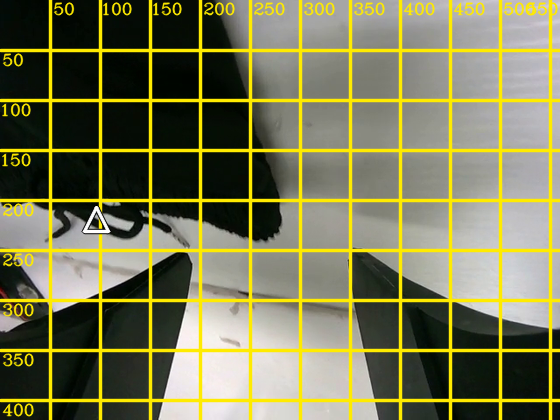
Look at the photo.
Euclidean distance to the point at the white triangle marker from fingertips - 15.8 cm.
